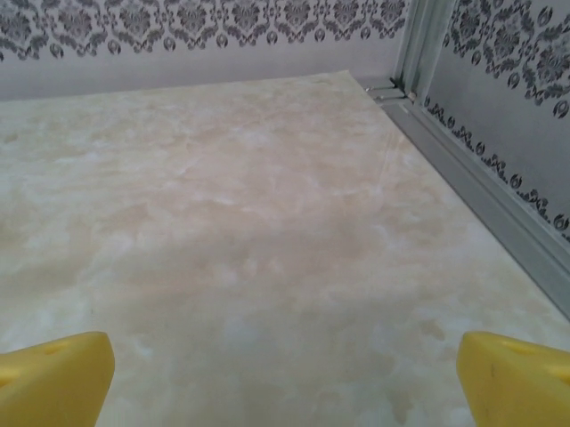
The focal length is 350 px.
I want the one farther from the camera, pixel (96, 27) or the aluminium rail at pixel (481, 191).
Pixel (96, 27) is deeper.
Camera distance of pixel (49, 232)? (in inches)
9 in from the camera.
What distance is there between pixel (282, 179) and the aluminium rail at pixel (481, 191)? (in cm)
17 cm
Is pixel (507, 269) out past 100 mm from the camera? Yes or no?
yes
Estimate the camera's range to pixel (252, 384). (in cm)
Close to 17 cm.
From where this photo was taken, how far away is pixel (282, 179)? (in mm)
286 mm from the camera.
